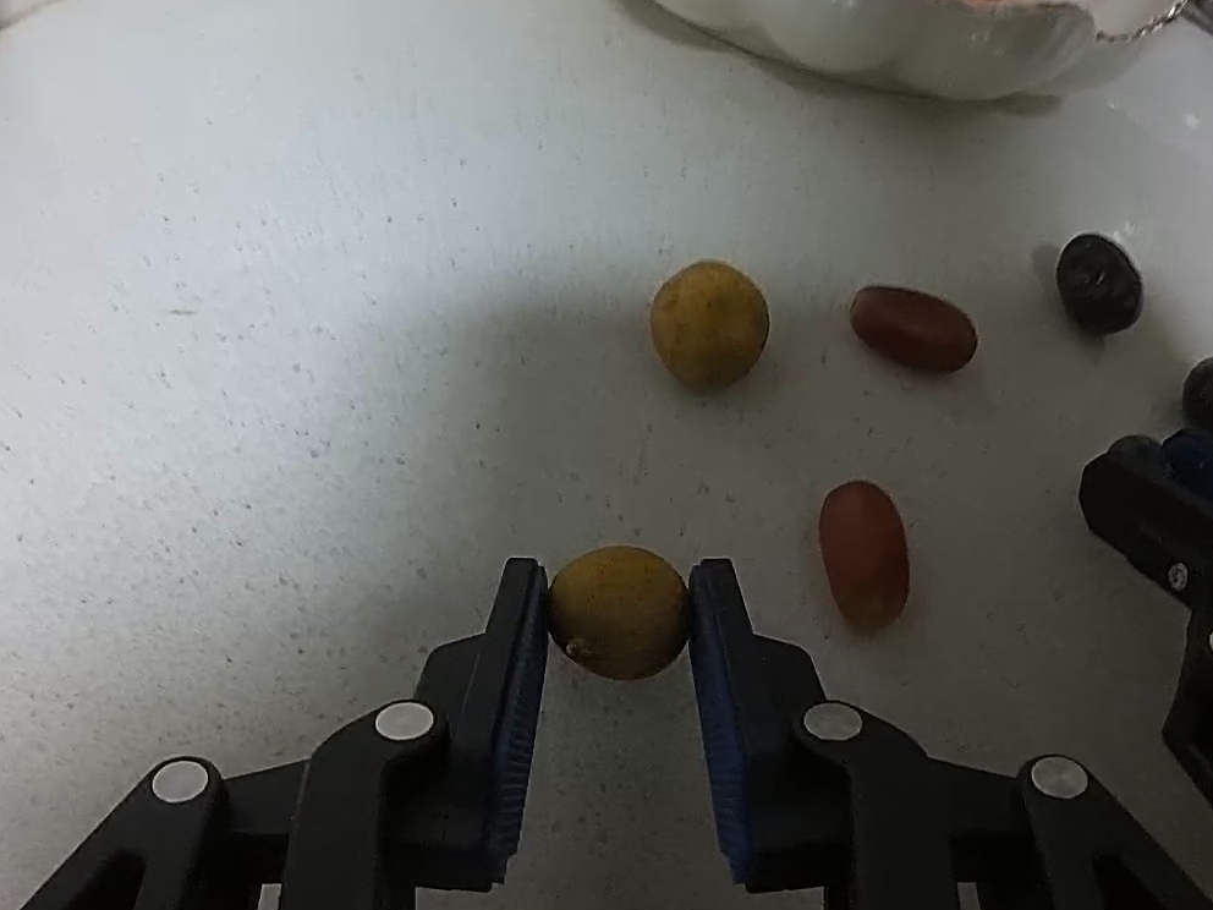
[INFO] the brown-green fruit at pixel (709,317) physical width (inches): 1.0
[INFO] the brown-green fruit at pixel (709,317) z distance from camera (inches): 6.0
